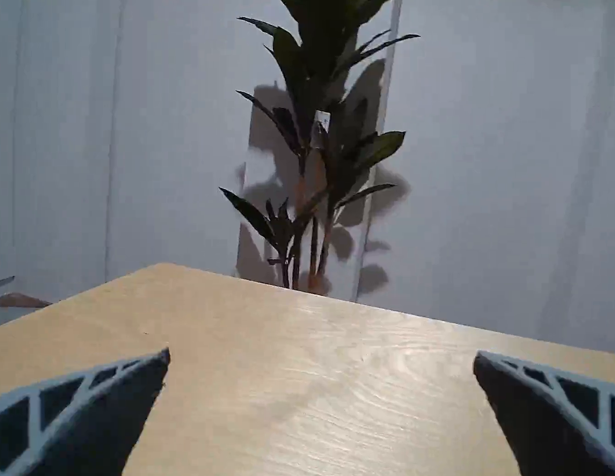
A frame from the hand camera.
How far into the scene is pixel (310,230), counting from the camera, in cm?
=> 169.0 centimeters
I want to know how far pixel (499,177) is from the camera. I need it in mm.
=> 1699 millimeters
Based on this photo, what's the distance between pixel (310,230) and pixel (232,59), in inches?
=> 32.8 inches
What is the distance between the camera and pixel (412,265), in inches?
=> 73.0 inches
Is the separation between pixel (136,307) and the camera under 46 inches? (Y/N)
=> Y
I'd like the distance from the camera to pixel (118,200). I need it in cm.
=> 216.0 centimeters
